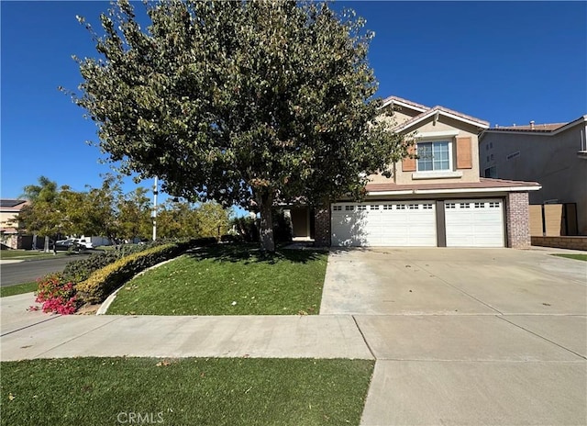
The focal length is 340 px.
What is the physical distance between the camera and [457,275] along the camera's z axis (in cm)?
953

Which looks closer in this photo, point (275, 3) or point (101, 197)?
point (275, 3)

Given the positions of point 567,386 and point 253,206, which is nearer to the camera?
point 567,386

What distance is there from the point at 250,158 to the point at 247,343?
4.85 metres

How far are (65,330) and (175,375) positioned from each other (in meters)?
3.39

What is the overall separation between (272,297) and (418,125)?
44.3 ft

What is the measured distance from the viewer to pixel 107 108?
8695mm

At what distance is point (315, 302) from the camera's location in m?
7.38

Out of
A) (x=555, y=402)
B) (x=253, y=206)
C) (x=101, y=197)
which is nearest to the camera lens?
(x=555, y=402)

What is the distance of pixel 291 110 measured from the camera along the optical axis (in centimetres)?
823

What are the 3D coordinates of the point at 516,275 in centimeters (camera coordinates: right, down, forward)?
(614, 173, 942)

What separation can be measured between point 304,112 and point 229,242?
38.9 ft

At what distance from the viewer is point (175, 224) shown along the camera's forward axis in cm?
2095

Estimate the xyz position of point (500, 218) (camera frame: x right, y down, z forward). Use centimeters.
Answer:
(967, 28, 1602)

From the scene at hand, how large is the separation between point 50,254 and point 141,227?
17777 mm

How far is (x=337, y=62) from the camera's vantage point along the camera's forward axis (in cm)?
879

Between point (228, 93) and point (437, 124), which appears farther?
point (437, 124)

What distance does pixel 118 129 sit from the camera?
30.1 feet

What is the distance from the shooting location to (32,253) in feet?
110

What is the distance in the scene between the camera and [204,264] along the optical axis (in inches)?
425

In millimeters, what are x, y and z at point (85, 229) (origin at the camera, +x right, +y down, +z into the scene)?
(-13773, 1064, 22719)

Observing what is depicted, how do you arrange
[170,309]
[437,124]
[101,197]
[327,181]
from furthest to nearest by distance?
[101,197] > [437,124] > [327,181] > [170,309]

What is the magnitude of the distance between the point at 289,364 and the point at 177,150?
6.83 metres
